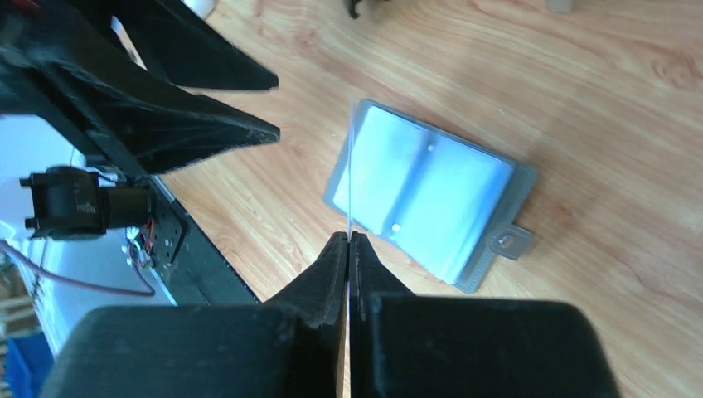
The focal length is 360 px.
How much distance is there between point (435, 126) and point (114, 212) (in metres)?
0.434

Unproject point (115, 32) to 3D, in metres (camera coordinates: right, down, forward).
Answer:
(-0.119, -0.084, 0.180)

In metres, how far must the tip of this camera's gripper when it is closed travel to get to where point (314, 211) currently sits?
0.209

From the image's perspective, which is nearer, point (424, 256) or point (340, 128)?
point (424, 256)

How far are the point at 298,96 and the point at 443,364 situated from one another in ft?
1.179

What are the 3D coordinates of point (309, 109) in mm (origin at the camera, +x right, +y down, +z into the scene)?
(-38, -88, 357)

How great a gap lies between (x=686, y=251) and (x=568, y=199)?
0.065 meters

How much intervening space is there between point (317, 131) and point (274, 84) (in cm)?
12.7

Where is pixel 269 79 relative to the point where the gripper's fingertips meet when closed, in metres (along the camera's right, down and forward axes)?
(-0.043, -0.091, 0.072)

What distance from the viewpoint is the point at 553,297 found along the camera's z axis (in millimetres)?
239

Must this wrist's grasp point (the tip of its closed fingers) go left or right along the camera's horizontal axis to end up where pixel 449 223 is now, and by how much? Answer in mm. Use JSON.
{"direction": "right", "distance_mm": 81}

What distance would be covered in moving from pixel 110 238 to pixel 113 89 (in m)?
0.592

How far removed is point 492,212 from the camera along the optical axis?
242mm

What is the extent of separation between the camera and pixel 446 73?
27.7 cm

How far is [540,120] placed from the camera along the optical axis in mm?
240

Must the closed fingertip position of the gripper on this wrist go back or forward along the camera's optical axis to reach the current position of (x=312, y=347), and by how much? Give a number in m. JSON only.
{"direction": "back", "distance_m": 0.100}

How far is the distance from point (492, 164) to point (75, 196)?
465 mm

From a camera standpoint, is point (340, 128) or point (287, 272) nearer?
point (340, 128)

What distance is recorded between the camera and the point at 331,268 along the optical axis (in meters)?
0.100

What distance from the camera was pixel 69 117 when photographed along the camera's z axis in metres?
0.148

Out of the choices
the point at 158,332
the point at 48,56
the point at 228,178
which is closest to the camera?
the point at 158,332

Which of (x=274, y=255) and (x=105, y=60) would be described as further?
(x=274, y=255)

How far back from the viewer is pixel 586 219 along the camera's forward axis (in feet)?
0.745

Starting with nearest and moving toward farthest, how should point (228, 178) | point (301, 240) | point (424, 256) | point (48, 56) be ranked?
1. point (48, 56)
2. point (424, 256)
3. point (301, 240)
4. point (228, 178)

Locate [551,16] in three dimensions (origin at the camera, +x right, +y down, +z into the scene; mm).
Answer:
(136, -121, 235)

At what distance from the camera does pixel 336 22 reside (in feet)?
1.098

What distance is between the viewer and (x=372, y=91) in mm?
315
